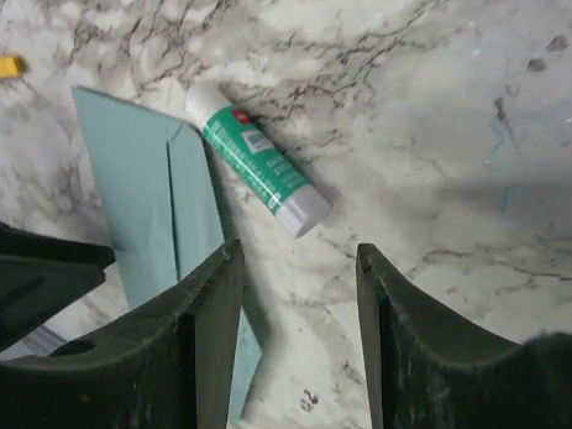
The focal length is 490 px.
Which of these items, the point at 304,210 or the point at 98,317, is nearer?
the point at 304,210

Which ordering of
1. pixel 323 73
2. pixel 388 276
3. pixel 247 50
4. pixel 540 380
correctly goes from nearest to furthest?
pixel 540 380 → pixel 388 276 → pixel 323 73 → pixel 247 50

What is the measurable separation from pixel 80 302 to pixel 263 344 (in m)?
0.286

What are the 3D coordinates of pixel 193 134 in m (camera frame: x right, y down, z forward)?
(-0.046, -0.040, 0.243)

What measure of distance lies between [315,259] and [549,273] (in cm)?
10.1

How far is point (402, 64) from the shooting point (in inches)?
5.94

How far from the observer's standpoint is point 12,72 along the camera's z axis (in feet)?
1.152

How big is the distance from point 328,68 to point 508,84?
64 millimetres

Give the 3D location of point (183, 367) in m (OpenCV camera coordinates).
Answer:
(-0.018, 0.027, 0.087)

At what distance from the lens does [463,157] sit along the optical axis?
15.0 cm

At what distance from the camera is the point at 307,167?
200mm

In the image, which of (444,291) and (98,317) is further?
(98,317)

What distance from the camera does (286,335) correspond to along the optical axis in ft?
0.866

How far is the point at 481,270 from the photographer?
163 mm

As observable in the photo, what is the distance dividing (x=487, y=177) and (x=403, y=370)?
0.097 meters

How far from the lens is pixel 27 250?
362 millimetres

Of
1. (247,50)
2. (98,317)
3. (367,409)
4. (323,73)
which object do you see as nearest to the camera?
(323,73)

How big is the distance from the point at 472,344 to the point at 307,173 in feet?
0.448

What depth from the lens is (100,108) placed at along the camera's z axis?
29.9cm

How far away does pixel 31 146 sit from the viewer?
40.9cm

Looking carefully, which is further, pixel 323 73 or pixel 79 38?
pixel 79 38

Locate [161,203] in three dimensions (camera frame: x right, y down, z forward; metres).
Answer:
(-0.074, -0.007, 0.293)

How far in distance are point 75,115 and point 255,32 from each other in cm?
19.0
